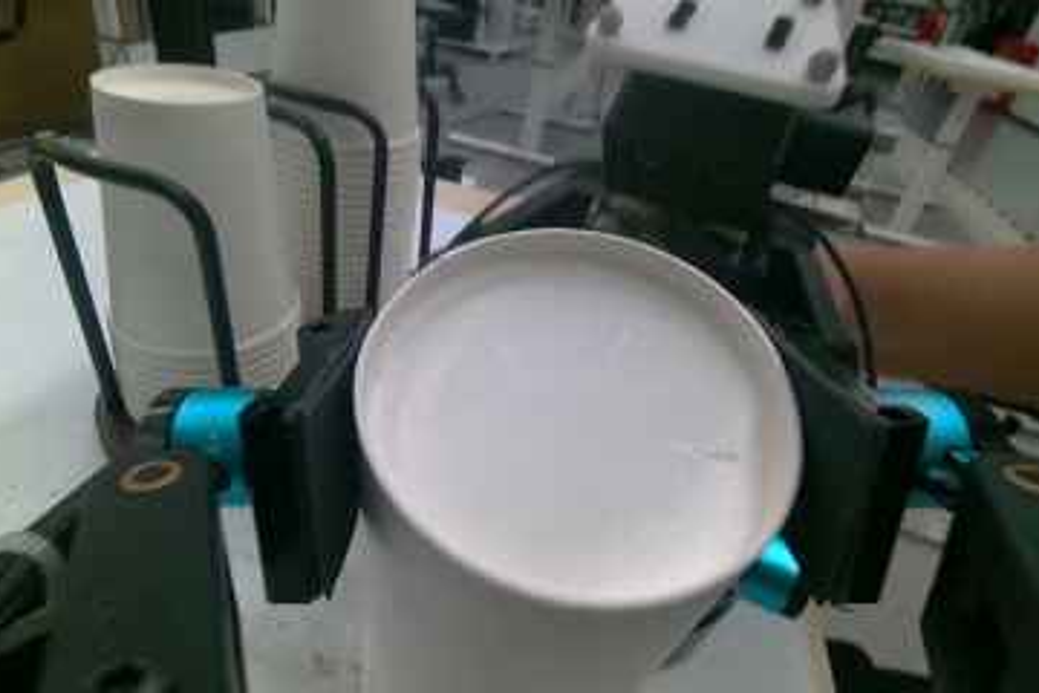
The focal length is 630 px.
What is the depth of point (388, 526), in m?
0.076
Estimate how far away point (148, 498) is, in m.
0.064
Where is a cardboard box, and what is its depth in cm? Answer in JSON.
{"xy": [4, 59], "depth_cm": 201.0}
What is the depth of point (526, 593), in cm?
6.5
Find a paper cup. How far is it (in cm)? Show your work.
Location: (578, 414)
Edge pixels: (367, 462), (798, 462)
Span in the image = 798 − 367 = 431 px
Physical span ≈ 5.2 cm
Distance = focal length × physical span ÷ span in the image = 630 × 5.2 ÷ 431 = 7.6 cm
